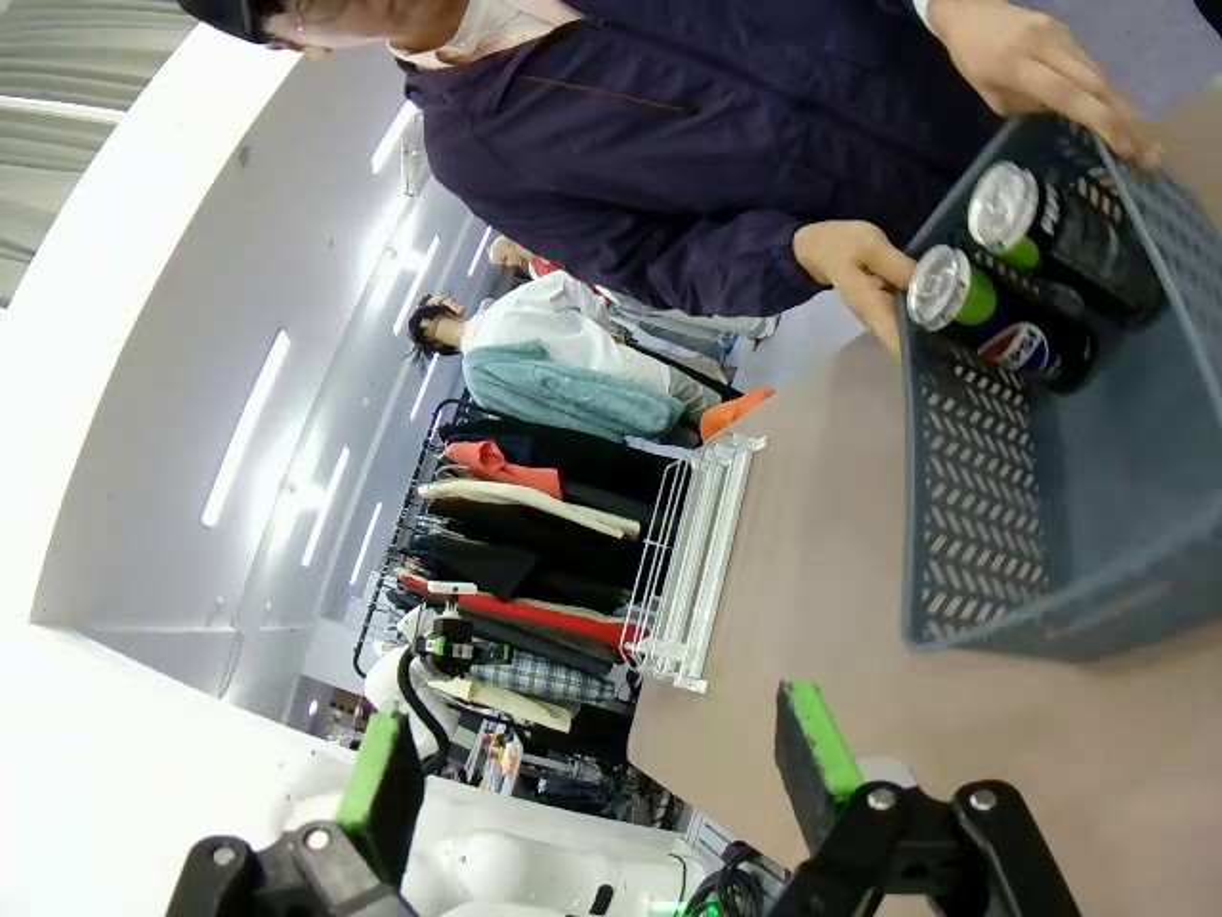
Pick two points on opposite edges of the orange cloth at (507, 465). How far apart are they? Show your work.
True size ≈ 34.0 cm
Edges: (446, 449), (558, 479)
Size in pixels = √((558 − 446)² + (479 − 449)²) = 116 px
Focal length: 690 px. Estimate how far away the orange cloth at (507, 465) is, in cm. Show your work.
Distance = focal length × true size ÷ size in pixels = 690 × 34.0 ÷ 116 = 202.2 cm
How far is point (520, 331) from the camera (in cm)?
220.7
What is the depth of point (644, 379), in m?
2.278
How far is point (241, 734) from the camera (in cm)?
168.1
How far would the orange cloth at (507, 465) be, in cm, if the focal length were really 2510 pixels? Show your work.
Distance = focal length × true size ÷ size in pixels = 2510 × 34.0 ÷ 116 = 735.7 cm
